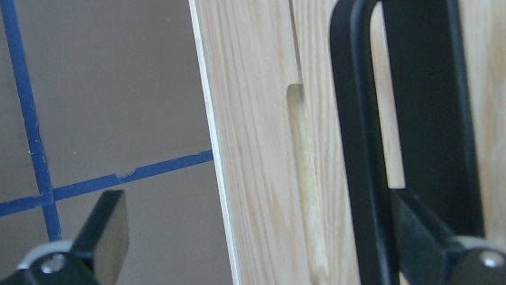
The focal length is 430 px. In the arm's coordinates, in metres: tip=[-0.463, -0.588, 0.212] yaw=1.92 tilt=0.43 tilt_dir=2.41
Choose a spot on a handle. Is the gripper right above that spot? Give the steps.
Handle: pixel (361, 157)
Spot straight below the gripper: (152, 146)
Offset right in the picture ≈ 0.021 m
Offset up in the picture ≈ 0.021 m (measured in the arm's xy plane; from this camera angle, the point appears below the landing spot)
Picture right, in the arm's axes = (cos(yaw), sin(yaw)) = (cos(1.92), sin(1.92)) = (-0.342, 0.940)
Picture up, in the arm's axes = (-sin(yaw), cos(yaw)) = (-0.940, -0.342)
Move = offset right × picture right + offset up × picture up = 0.021 × (-0.342, 0.940) + 0.021 × (-0.940, -0.342) = (-0.027, 0.013) m
New position = tip + move = (-0.463, -0.588) + (-0.027, 0.013) = (-0.490, -0.575) m
Length of the move = √((-0.027)² + 0.013²) = 0.030 m
Lined up (within 0.02 m)? 0.030 ≥ 0.02, so no
